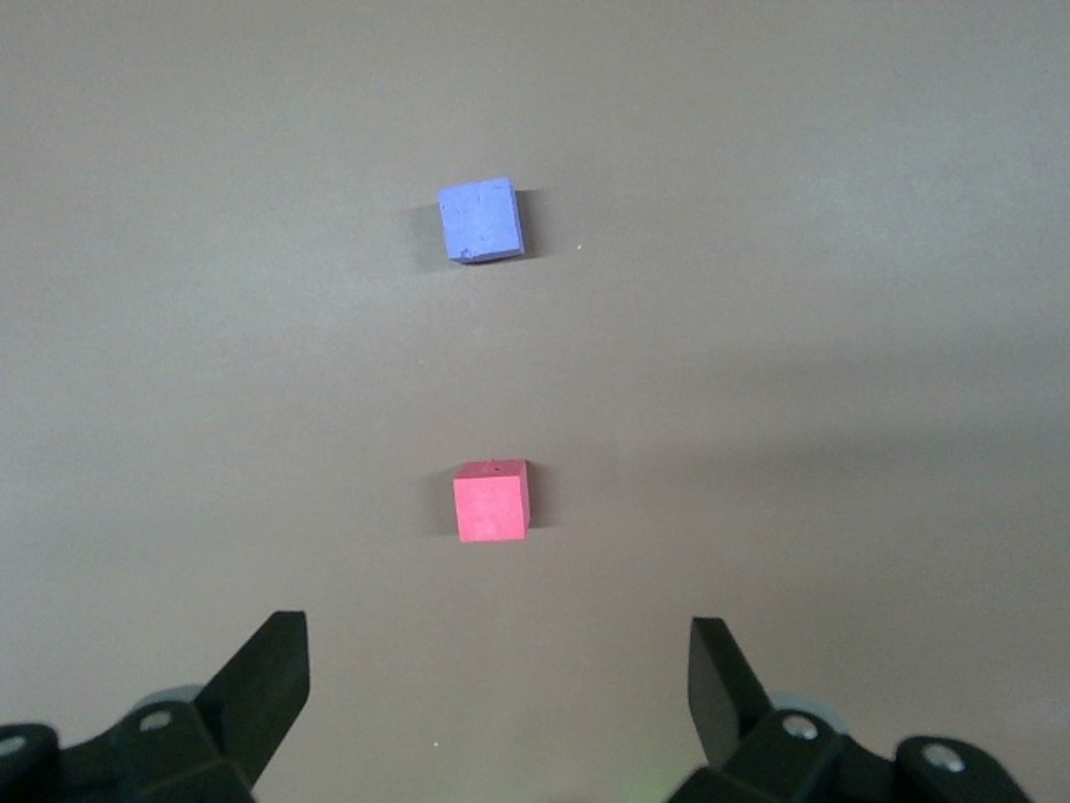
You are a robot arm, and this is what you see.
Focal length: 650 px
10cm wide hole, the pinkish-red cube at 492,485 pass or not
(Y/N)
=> Y
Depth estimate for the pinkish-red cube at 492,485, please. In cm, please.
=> 56.8cm
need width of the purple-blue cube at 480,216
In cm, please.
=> 6.4cm
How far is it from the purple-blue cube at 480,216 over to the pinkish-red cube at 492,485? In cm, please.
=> 22.9cm
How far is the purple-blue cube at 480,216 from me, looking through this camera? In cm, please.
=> 53.6cm
